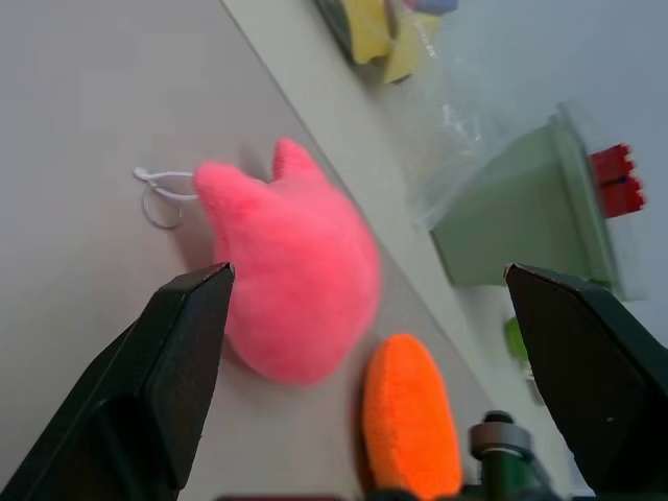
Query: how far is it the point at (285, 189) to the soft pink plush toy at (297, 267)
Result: 1.3 inches or so.
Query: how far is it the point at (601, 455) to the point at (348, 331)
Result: 4.2 inches or so.
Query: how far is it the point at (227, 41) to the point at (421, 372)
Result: 8.5 inches or so.
